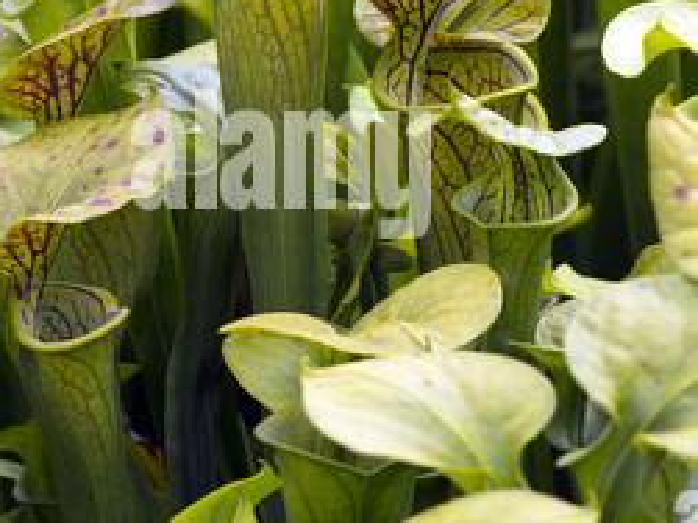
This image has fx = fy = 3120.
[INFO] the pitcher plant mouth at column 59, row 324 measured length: 0.2 ft
